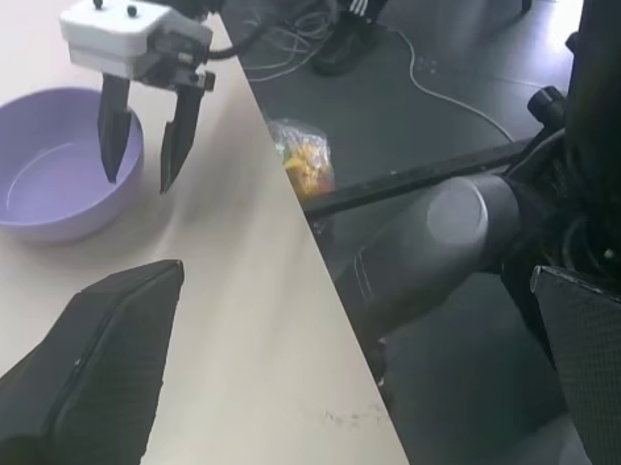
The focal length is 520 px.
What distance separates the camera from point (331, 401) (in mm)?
319

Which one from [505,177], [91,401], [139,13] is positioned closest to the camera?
[91,401]

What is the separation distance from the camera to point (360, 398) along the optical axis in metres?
0.319

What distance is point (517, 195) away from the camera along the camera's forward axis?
521 millimetres

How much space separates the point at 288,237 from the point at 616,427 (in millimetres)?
317

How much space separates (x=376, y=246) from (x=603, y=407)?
1.642ft

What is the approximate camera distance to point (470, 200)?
0.503m

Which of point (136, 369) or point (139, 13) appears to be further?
point (139, 13)

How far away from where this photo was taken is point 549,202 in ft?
1.700

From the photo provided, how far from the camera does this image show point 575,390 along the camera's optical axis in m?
0.086

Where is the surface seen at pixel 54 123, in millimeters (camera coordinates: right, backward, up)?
(-199, -409, 85)

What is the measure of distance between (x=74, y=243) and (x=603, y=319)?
0.378 meters

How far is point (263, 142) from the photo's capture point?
43.3 cm

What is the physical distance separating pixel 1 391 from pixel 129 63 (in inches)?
10.23

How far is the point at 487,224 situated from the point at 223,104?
26.8cm

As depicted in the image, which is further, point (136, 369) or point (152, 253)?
point (152, 253)

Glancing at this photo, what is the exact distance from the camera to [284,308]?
35.4 centimetres

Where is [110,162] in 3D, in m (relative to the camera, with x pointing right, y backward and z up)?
(-0.137, -0.360, 0.048)

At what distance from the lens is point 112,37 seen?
281 mm

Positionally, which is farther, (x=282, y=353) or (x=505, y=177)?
(x=505, y=177)

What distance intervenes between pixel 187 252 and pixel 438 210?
0.857 feet

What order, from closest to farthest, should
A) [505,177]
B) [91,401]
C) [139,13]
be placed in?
[91,401] < [139,13] < [505,177]

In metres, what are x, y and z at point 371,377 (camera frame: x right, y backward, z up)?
(0.038, -0.326, -0.092)
